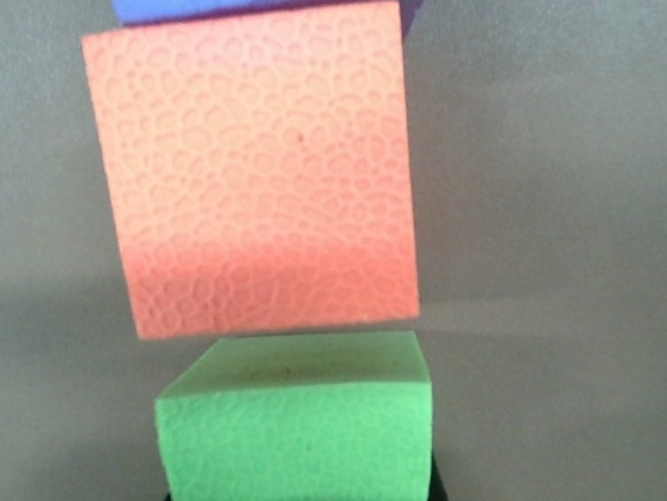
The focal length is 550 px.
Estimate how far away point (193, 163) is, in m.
0.103
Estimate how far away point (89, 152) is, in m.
0.162
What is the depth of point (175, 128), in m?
0.102
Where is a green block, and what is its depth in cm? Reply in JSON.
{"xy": [294, 436], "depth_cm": 11.1}
